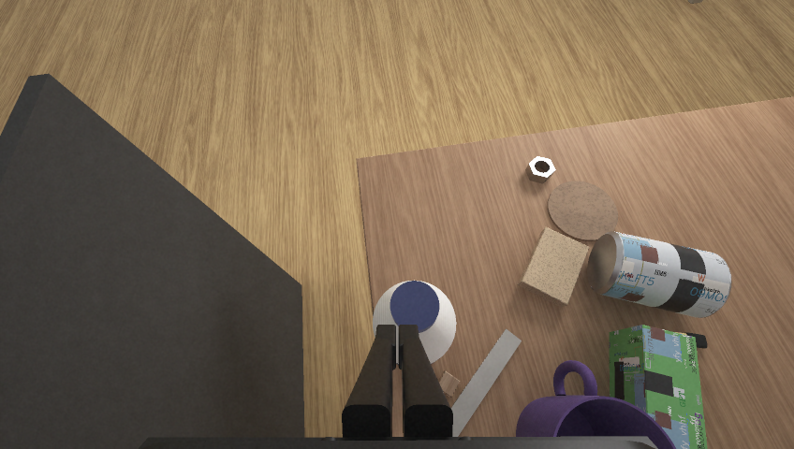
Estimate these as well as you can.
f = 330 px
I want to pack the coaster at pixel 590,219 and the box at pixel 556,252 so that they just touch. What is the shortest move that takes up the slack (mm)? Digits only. 13
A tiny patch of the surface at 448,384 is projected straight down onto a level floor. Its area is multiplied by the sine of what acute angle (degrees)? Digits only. 90
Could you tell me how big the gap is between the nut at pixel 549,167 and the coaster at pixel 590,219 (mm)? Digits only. 17
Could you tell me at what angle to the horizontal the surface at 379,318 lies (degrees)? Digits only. 65
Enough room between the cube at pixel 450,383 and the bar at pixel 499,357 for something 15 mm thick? nope
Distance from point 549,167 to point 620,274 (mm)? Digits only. 179
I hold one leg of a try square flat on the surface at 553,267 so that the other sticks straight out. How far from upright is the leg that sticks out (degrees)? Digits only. 0
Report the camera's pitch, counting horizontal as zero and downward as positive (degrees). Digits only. 65
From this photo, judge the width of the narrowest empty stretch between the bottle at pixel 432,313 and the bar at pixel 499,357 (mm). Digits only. 42
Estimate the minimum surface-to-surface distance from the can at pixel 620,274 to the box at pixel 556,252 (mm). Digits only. 4
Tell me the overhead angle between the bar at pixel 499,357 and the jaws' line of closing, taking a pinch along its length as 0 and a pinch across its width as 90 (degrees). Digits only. 49
